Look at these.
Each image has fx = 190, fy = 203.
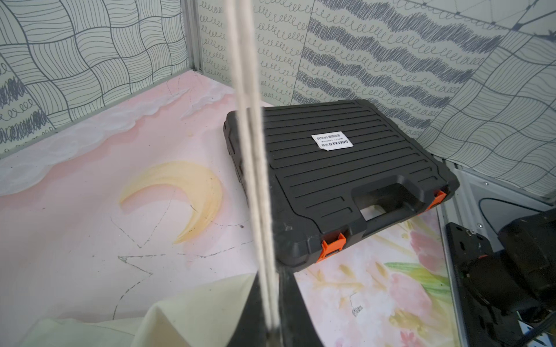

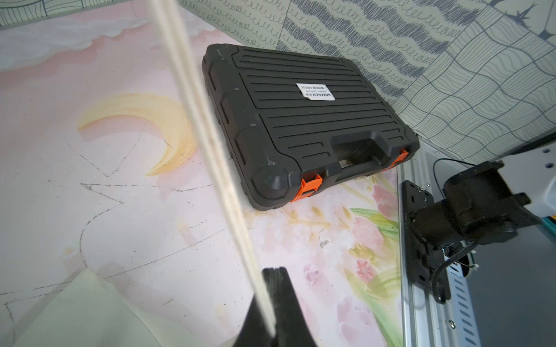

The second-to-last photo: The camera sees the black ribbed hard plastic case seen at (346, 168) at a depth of 12.4 inches.
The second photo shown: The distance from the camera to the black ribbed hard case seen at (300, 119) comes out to 11.7 inches.
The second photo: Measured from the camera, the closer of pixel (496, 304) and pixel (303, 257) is pixel (303, 257).
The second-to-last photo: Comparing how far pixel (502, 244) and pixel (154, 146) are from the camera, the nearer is pixel (502, 244).
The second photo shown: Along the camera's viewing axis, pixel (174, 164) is 10.8 inches out.
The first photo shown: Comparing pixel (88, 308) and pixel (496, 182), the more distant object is pixel (496, 182).
